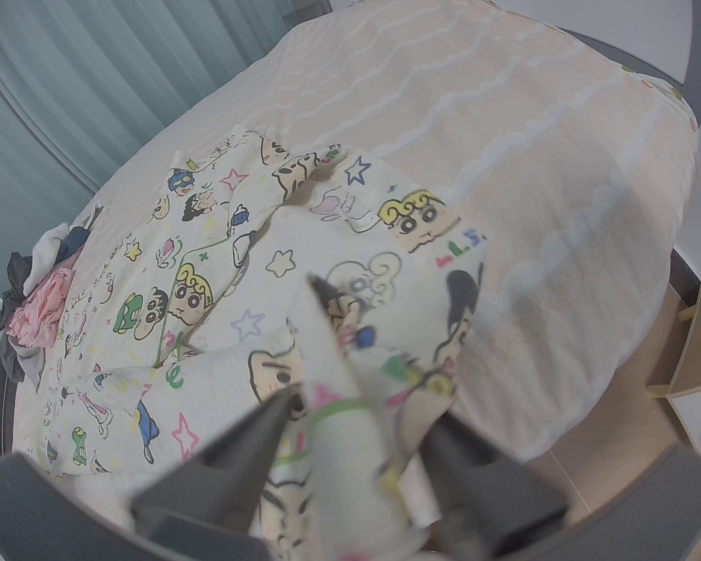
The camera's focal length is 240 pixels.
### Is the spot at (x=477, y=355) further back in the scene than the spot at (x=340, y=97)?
no

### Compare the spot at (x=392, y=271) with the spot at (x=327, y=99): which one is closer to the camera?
the spot at (x=392, y=271)

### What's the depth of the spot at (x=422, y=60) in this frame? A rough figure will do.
9 inches

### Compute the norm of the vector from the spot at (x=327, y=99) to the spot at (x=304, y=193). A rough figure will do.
8 inches

